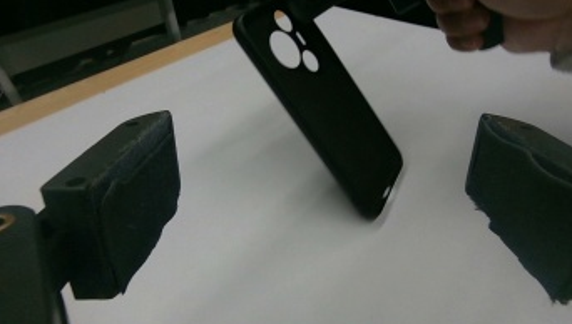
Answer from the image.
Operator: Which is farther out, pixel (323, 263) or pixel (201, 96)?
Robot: pixel (201, 96)
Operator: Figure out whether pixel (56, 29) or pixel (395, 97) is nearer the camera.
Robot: pixel (395, 97)
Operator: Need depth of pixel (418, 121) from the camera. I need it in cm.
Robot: about 35.5 centimeters
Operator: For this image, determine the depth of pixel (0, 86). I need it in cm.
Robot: about 141.8 centimeters
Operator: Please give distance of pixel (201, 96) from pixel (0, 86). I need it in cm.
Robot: about 143.6 centimeters
